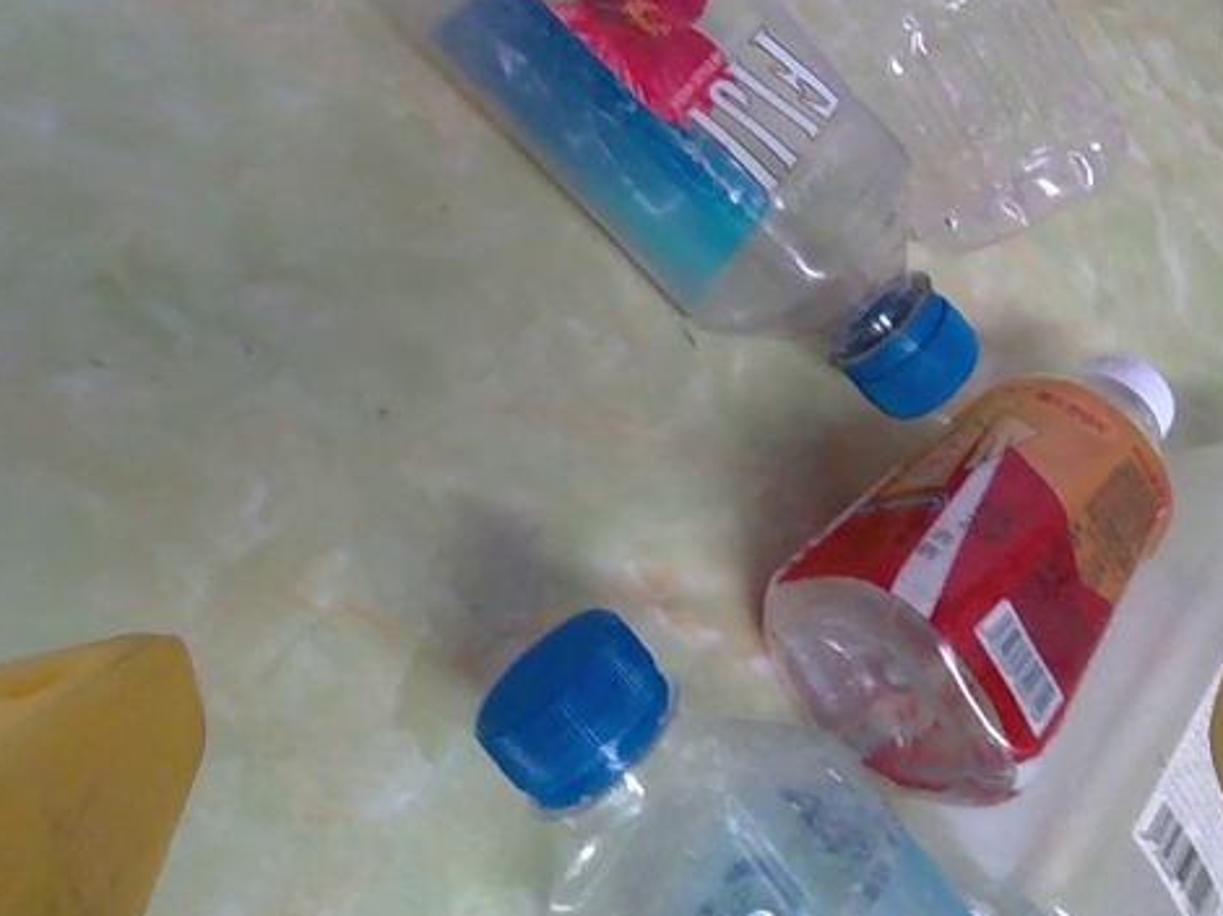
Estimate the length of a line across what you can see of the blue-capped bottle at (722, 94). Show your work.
True span ≈ 6.1 cm
Endpoints: (598, 219), (795, 22)
Span in the image = √((795 − 598)² + (219 − 22)²) = 279 px
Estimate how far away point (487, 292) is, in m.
0.225
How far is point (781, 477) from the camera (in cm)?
25.6
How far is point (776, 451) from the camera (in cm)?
25.7
